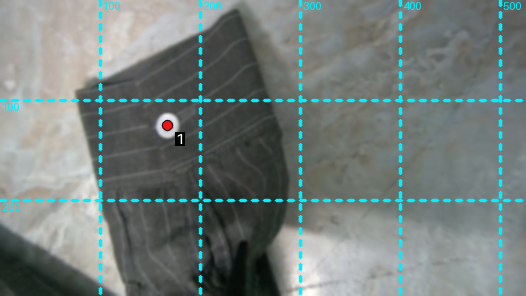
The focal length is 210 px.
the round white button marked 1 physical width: 1.3 cm
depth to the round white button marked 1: 10.9 cm
